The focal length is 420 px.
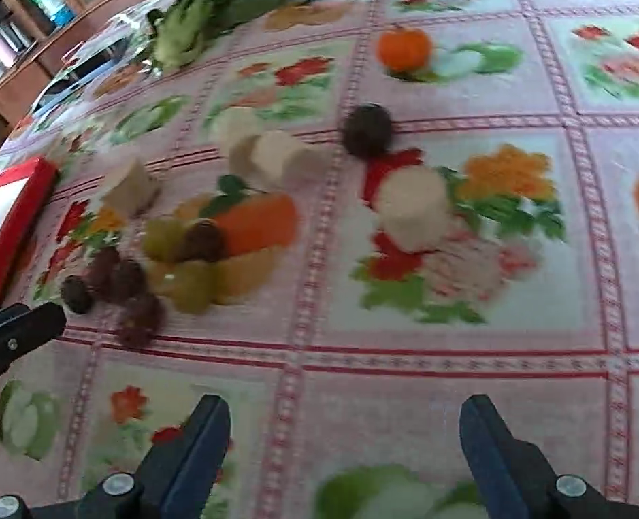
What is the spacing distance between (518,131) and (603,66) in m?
0.083

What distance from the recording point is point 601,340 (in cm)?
12.0

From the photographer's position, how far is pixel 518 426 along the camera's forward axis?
0.388ft

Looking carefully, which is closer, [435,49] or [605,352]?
[605,352]

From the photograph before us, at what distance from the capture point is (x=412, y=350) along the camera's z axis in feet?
0.480

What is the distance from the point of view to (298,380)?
156 millimetres

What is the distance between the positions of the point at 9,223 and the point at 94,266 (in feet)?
0.485

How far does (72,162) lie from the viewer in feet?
1.110

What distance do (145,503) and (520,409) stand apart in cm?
11.5

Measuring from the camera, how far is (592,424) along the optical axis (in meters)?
0.108

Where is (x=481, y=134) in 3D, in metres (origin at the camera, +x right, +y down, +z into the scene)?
(0.078, -0.063, 0.188)

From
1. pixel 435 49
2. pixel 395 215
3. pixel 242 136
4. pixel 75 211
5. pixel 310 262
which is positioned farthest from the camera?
pixel 75 211

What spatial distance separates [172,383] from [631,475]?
18.6 cm

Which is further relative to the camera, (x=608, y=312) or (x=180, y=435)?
(x=608, y=312)

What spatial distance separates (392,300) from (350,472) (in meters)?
0.067

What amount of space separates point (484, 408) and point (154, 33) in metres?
0.436

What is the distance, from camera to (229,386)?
0.540 feet

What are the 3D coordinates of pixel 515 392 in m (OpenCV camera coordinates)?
(0.066, 0.044, 0.124)

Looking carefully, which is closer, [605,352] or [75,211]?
[605,352]

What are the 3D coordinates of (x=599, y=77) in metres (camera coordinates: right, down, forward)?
(0.153, -0.106, 0.179)

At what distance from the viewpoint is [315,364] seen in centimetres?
15.7

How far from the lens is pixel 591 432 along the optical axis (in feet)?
0.350

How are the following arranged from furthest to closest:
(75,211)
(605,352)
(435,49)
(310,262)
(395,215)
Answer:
1. (75,211)
2. (435,49)
3. (310,262)
4. (395,215)
5. (605,352)
